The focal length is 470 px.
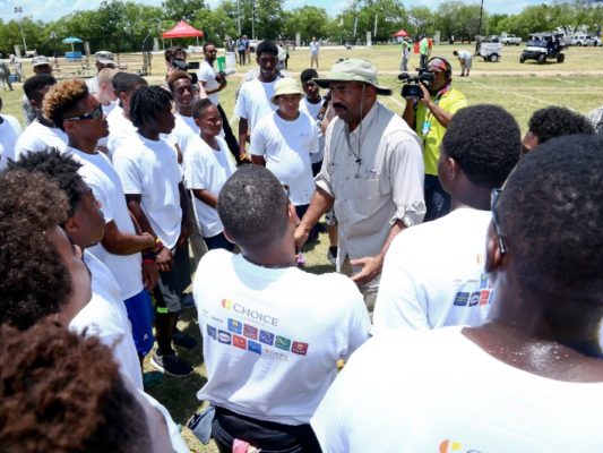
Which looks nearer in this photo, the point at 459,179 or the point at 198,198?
the point at 459,179

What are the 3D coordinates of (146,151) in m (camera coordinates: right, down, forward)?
(-1.24, -0.60, 3.72)

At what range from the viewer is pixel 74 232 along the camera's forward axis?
2.32 meters

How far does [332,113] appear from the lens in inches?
258

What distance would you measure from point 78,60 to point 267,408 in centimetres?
4654

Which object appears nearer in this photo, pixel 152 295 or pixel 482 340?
pixel 482 340

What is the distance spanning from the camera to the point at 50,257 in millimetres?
1348

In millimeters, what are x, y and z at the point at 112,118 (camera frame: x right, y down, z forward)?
(-2157, -1233, 5332)

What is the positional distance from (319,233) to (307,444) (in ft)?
16.2

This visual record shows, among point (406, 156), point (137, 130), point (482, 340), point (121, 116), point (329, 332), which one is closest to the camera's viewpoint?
point (482, 340)

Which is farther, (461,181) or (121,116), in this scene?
(121,116)

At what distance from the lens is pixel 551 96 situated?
18.3m

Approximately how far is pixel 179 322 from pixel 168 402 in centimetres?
118

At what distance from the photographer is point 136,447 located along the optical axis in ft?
2.78

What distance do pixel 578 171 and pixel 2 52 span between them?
291 feet

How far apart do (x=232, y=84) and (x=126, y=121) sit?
19.0 metres

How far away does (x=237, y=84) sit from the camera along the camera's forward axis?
2304cm

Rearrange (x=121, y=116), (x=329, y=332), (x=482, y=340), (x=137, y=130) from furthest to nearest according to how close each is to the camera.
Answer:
(x=121, y=116)
(x=137, y=130)
(x=329, y=332)
(x=482, y=340)

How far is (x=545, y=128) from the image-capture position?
3256mm

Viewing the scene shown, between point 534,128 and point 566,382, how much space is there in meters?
2.81

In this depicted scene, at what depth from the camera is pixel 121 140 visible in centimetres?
496

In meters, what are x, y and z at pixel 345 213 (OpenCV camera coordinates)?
(0.33, -0.10, 3.47)

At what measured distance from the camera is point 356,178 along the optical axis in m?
3.31
